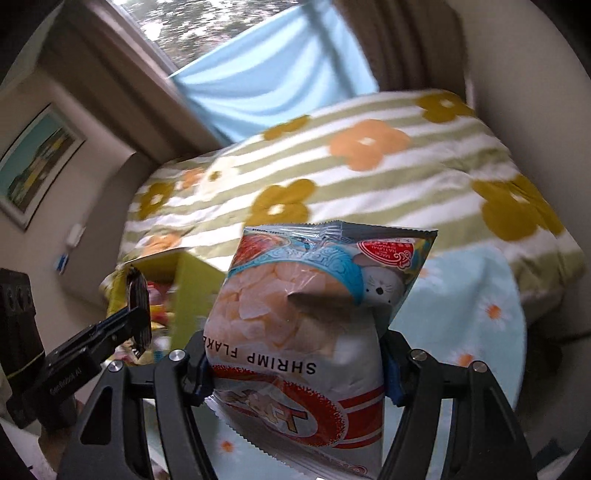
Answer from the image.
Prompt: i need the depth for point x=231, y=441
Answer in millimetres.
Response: 263

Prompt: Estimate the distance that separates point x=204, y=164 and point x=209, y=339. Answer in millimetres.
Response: 1384

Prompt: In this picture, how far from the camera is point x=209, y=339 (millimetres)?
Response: 80

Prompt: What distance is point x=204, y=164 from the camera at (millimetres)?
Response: 1229

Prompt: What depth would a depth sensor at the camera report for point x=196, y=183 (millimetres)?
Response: 1122

